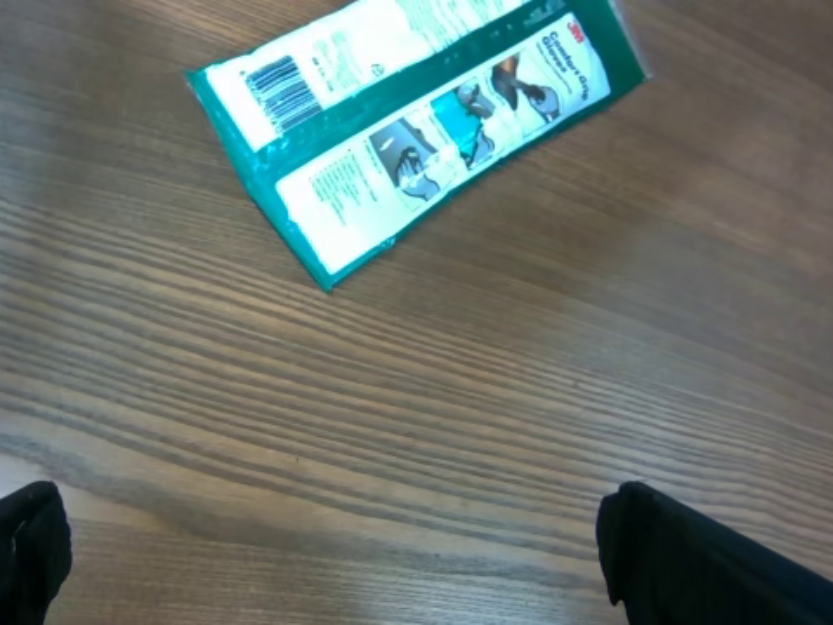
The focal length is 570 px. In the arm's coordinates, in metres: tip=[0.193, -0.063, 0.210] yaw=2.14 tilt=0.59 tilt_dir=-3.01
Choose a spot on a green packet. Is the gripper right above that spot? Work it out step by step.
Green packet: at (377, 106)
Where the gripper would land: (229, 402)
Error right in the image ≈ 0.079 m
Error up in the image ≈ 0.169 m
Image right, in the arm's axes = (cos(yaw), sin(yaw)) = (cos(2.14), sin(2.14)) = (-0.539, 0.842)
Image up, in the arm's axes = (-sin(yaw), cos(yaw)) = (-0.842, -0.539)
Move = error right × image right + error up × image up = 0.079 × (-0.539, 0.842) + 0.169 × (-0.842, -0.539) = (-0.185, -0.025) m
Target = tip + move = (0.193, -0.063) + (-0.185, -0.025) = (0.008, -0.088) m
Distance to move = √((-0.185)² + (-0.025)²) = 0.187 m
Lined up (within 0.02 m)? 0.187 ≥ 0.02, so no
